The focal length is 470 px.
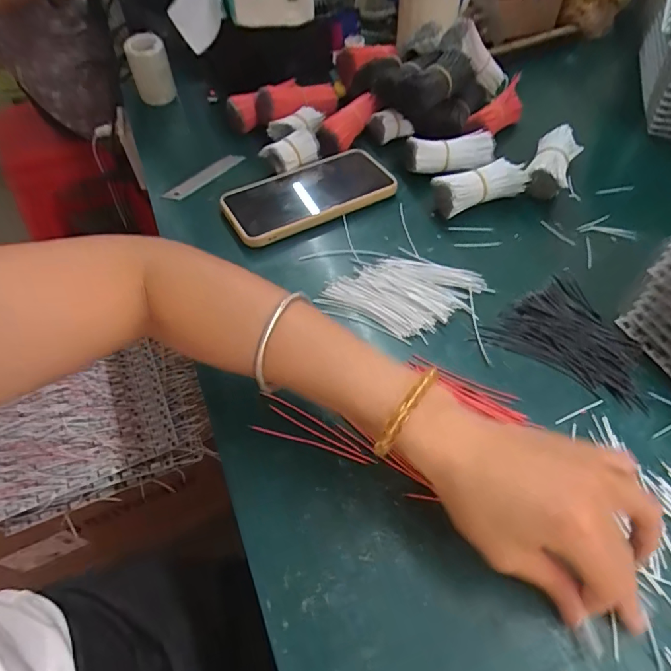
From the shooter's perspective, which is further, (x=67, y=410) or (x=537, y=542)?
(x=67, y=410)

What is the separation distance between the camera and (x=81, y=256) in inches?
10.42

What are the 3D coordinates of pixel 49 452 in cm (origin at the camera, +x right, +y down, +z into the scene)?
(-35.7, 14.7, 58.6)

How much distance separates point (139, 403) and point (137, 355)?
84 mm

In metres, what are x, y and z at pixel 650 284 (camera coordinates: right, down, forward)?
(0.238, -0.039, 0.354)

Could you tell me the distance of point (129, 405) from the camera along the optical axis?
646 millimetres

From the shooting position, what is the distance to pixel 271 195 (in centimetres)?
47.3

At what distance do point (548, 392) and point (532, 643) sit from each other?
16.1cm

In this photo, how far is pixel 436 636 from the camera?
0.249 m

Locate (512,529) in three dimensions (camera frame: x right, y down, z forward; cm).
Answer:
(8.6, 9.4, 22.7)

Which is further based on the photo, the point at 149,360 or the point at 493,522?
the point at 149,360

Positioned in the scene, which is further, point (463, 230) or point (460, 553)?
point (463, 230)

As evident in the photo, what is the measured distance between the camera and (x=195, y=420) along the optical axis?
2.080 feet

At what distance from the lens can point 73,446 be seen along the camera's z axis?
59.7 centimetres

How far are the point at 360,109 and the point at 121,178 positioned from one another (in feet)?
1.371

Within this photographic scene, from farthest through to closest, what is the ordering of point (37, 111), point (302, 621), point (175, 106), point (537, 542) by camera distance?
point (37, 111) > point (175, 106) > point (302, 621) > point (537, 542)

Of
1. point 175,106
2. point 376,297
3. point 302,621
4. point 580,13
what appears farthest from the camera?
point 580,13

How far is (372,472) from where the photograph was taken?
0.302m

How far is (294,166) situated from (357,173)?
65 millimetres

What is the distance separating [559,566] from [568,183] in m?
0.374

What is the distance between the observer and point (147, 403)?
0.651m

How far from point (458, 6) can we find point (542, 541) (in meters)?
0.614

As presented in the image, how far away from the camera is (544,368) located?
35.1 centimetres
